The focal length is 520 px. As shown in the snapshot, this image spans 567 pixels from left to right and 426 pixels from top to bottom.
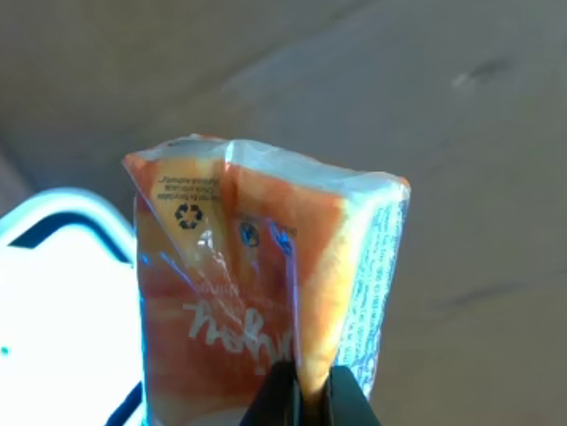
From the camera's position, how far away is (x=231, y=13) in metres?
0.220

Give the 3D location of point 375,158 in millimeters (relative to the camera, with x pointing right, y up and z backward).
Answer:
(42, 25, -229)

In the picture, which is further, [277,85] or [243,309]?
[277,85]

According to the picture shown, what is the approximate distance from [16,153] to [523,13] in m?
0.260

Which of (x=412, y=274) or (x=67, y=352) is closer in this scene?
(x=67, y=352)

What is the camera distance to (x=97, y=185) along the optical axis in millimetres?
282

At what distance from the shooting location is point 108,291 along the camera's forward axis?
0.187 m

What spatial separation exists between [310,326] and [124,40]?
0.652 feet

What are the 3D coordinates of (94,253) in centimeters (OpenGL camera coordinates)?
(-6.6, -1.4, -18.6)

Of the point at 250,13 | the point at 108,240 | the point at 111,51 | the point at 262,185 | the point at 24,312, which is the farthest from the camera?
the point at 111,51

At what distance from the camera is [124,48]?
0.797ft

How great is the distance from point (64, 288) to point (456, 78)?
0.166 metres

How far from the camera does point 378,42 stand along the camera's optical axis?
0.207 meters

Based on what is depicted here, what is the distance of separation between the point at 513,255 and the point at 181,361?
0.173 meters

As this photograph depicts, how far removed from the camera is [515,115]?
0.665 feet

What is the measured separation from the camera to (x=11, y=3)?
25.1cm

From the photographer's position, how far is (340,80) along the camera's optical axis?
21.8cm

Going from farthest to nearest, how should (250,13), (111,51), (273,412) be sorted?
(111,51) > (250,13) > (273,412)

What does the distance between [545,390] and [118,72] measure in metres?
0.266

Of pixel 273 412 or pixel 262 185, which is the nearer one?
pixel 273 412

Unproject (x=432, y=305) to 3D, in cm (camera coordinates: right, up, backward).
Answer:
(7.5, -4.7, -25.5)

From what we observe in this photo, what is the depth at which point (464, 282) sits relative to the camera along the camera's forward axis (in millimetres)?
244

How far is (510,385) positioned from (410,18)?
19.2 cm
